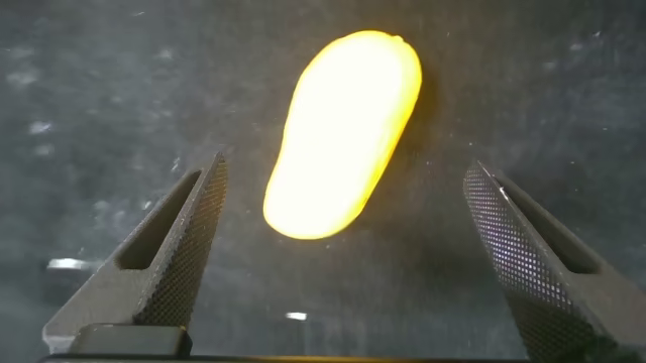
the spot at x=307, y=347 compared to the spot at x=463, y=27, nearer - The spot at x=463, y=27.
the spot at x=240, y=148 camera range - 214 mm.
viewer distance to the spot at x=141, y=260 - 84 mm.
